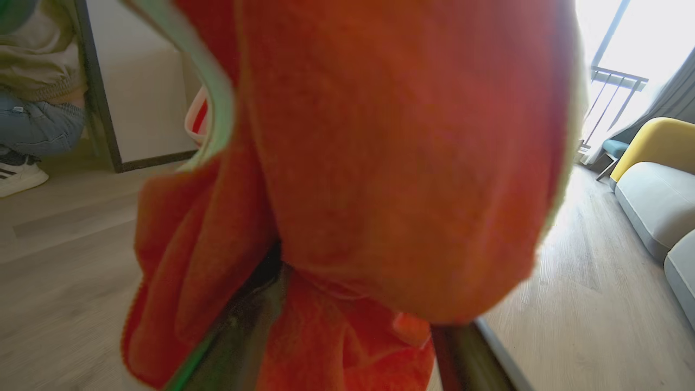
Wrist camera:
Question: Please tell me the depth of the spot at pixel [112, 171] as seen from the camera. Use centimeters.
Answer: 115.5 centimeters.

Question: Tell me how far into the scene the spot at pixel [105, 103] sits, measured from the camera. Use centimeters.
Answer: 101.9 centimeters.

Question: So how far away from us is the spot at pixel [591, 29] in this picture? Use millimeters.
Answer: 2269 millimeters.

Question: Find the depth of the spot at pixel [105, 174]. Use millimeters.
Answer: 1119 millimeters.

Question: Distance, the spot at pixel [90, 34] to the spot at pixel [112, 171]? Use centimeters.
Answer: 55.3 centimeters.

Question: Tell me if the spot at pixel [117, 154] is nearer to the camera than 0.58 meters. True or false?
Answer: False.

